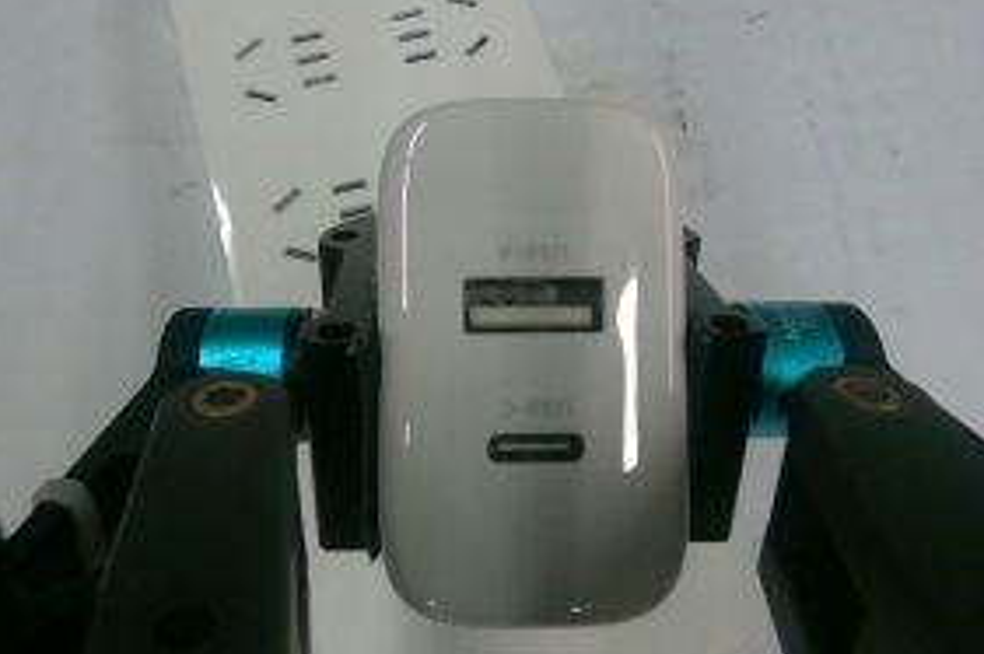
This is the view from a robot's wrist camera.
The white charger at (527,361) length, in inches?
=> 2.5 inches.
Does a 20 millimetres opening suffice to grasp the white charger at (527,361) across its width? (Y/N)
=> N.
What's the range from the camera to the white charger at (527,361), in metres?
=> 0.091 metres.
